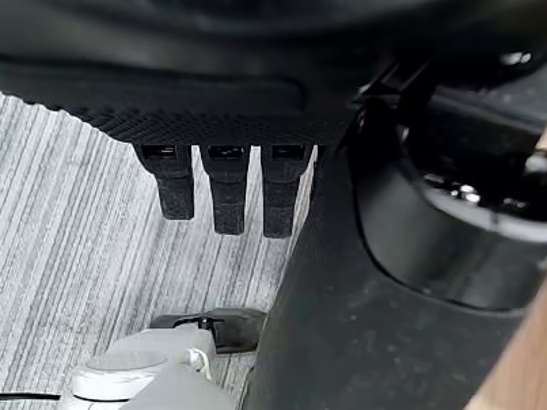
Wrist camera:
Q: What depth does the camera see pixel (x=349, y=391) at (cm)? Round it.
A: 8 cm
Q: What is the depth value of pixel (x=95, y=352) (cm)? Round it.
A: 57 cm
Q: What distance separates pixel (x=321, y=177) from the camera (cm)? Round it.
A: 8 cm
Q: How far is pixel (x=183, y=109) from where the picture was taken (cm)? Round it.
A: 7 cm
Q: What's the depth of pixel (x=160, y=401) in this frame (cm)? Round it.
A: 27 cm
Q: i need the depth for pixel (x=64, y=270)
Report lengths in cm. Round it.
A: 58 cm
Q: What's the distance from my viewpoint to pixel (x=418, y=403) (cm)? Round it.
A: 8 cm
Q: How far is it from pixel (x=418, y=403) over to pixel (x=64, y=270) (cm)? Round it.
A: 60 cm
